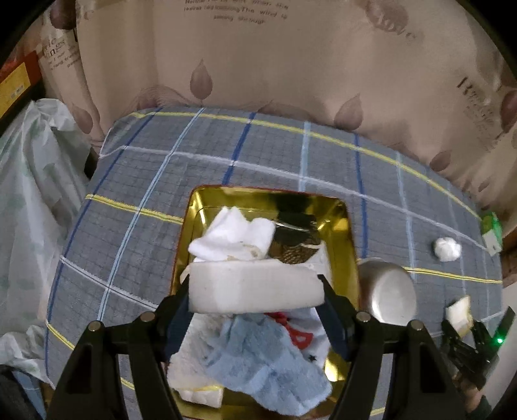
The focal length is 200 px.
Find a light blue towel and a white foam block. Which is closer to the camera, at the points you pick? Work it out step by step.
Light blue towel: pixel (254, 358), depth ≈ 11.9 cm
White foam block: pixel (264, 285), depth ≈ 9.7 cm
Depths: 9.7 < 11.9
Closer to the camera: white foam block
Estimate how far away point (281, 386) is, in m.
0.117
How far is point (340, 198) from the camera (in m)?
0.274
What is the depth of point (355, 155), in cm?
31.7
